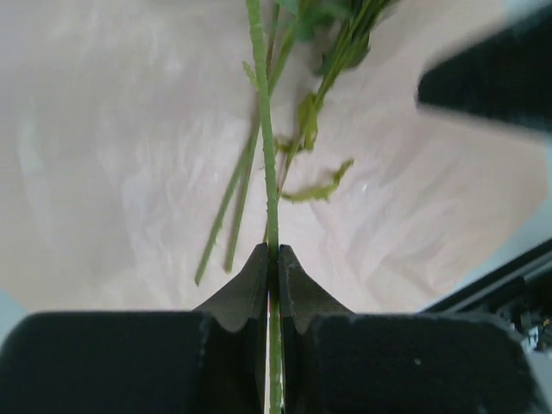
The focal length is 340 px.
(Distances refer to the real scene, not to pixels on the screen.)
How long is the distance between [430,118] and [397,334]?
0.37 m

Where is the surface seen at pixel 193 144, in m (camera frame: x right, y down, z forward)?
(-0.073, -0.059, 0.294)

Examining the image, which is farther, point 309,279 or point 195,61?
point 195,61

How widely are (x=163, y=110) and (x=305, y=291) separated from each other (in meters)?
0.24

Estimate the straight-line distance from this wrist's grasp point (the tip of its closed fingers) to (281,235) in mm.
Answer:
191

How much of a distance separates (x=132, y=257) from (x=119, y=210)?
4.5 cm

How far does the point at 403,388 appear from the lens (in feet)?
0.10

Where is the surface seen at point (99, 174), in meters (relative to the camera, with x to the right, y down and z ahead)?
(-0.149, -0.031, 0.281)

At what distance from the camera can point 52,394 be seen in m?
0.03

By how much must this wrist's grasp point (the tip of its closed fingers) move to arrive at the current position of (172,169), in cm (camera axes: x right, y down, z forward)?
(-9.1, -5.4, 14.6)

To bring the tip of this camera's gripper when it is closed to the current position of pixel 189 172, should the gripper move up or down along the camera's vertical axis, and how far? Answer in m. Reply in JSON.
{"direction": "up", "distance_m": 0.052}

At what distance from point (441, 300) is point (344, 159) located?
0.23 metres

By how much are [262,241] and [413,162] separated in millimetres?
180

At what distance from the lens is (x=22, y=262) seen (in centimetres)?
28.2

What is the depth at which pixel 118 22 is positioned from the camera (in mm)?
257

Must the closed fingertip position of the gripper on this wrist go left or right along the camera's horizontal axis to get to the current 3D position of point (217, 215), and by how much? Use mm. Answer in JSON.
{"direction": "left", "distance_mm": 54}

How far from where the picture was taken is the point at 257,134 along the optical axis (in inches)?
11.94

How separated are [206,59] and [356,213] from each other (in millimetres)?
206

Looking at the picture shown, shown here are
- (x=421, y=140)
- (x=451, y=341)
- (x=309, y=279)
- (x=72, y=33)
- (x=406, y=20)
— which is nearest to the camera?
(x=451, y=341)

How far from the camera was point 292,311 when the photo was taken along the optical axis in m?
0.08

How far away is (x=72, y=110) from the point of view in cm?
26.3

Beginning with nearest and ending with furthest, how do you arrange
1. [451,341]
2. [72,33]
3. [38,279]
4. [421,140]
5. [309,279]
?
[451,341]
[309,279]
[72,33]
[38,279]
[421,140]

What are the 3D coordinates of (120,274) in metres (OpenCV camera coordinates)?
(-0.144, 0.057, 0.307)

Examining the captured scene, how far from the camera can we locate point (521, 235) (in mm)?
433

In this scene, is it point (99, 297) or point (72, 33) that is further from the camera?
point (99, 297)

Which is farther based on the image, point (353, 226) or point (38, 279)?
point (353, 226)

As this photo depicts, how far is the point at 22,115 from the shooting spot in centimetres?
25.6
